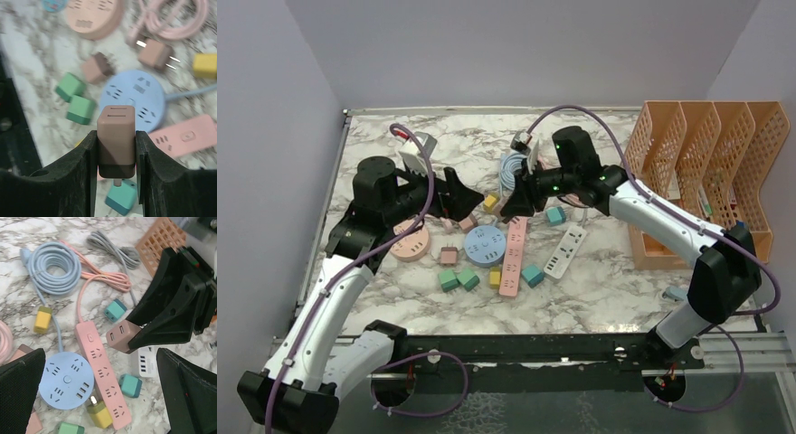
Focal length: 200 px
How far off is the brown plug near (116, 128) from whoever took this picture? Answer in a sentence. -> In this image, the depth of the brown plug near (116, 128) is roughly 12.7 centimeters.
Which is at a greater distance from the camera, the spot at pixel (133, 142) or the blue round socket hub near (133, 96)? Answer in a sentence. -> Between the blue round socket hub near (133, 96) and the spot at pixel (133, 142), the one that lies farther from the camera is the blue round socket hub near (133, 96).
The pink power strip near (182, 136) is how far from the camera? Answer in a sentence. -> The distance between the lens and the pink power strip near (182, 136) is 26.5 centimeters.
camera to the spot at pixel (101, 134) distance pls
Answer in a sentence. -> Along the camera's viewing axis, the spot at pixel (101, 134) is 12.9 centimeters out.
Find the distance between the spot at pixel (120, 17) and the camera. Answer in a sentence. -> Relative to the camera, the spot at pixel (120, 17) sits at a depth of 36.0 centimeters.
